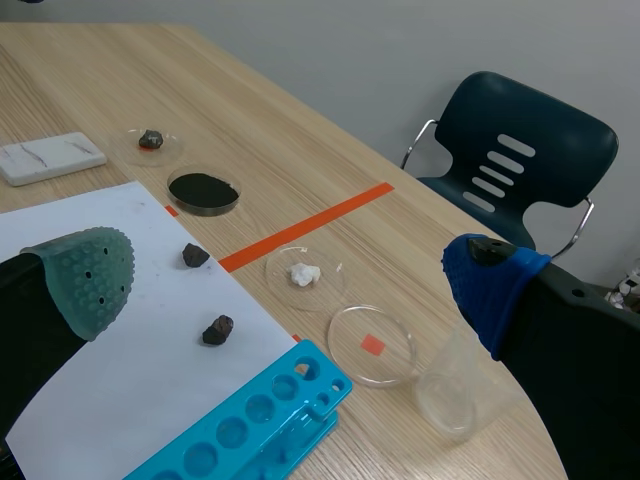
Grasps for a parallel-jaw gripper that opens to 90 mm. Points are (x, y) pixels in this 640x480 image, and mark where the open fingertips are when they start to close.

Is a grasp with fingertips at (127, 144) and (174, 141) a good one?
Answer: Yes

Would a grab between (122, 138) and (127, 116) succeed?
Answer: No

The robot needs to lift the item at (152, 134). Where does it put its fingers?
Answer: [[130, 139], [172, 145]]

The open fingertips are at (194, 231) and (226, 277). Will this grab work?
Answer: No

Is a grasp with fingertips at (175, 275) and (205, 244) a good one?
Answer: Yes

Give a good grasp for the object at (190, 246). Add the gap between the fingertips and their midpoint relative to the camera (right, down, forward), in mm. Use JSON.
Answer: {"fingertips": [[171, 259], [218, 261]], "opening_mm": 47, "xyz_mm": [-135, 24, 405]}

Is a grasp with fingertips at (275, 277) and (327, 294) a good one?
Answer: No

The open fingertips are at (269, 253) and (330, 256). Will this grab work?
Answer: No

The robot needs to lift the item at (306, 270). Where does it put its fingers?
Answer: [[275, 283], [330, 270]]

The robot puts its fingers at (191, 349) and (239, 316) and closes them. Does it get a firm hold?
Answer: Yes

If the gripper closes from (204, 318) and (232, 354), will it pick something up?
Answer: Yes

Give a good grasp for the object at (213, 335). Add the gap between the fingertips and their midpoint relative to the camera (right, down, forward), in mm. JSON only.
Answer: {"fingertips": [[205, 321], [234, 350]], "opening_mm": 39, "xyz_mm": [-96, 87, 349]}

